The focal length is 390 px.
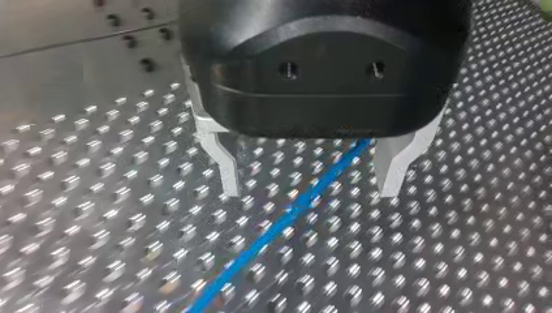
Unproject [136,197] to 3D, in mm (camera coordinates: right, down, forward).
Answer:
(-83, 17, 229)

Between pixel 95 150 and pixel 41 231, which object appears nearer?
pixel 41 231

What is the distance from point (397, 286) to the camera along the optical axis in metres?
0.23

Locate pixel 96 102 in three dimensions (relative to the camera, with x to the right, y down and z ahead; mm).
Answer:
(-123, -44, 266)

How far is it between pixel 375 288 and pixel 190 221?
0.371ft

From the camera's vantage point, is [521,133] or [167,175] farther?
[521,133]

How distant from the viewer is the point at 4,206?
208mm

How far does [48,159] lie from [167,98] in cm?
8.7

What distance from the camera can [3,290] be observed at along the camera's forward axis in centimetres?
18.3

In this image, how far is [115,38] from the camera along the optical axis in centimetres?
30.9

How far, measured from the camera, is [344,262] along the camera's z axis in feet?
0.77

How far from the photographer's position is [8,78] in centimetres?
26.0

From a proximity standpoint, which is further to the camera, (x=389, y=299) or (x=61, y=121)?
(x=61, y=121)

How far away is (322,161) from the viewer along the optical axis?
0.917 feet

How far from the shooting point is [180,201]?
234 millimetres

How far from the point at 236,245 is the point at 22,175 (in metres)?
0.12

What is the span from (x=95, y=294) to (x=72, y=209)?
51mm
